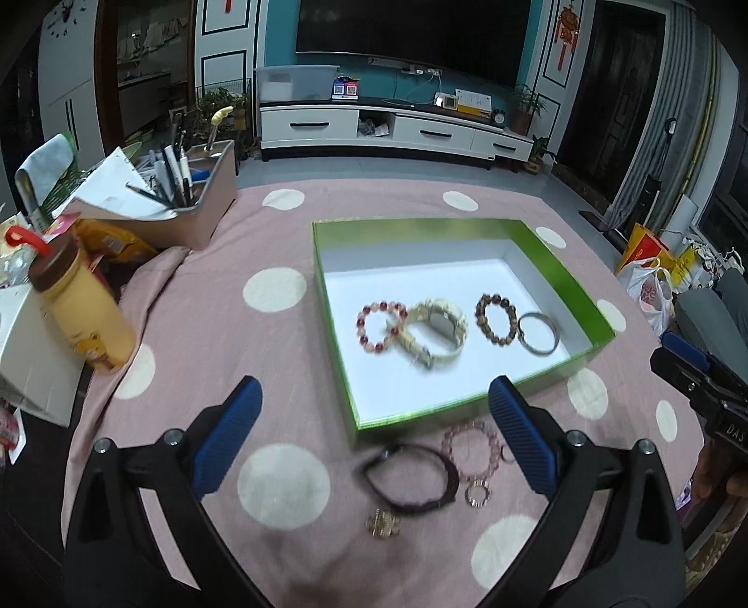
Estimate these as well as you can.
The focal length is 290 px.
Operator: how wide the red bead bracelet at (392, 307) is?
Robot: 4.5 cm
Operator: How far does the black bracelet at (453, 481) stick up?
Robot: 1.7 cm
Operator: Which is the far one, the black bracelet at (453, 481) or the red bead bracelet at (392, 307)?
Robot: the red bead bracelet
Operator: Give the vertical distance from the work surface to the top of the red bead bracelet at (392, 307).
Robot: 2.6 cm
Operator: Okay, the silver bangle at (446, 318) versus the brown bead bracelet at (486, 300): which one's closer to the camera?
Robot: the silver bangle
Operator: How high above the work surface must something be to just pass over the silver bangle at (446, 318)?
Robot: 4.0 cm
